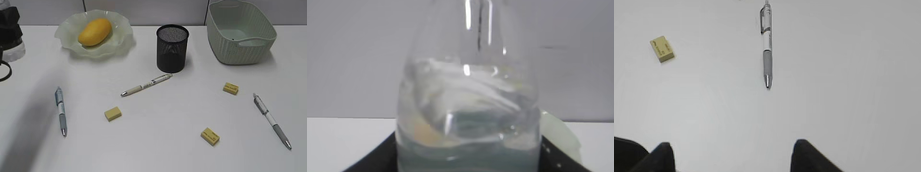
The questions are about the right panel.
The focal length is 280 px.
**Question:** How far do I need to slide sideways to line up with the pen at (766, 45)? A rough figure will do.
**Answer:** 50 millimetres to the right

**Question:** Suppose you drive the end effector forward by 100 millimetres. Would you still come up short of the pen at (766, 45)?
**Answer:** yes

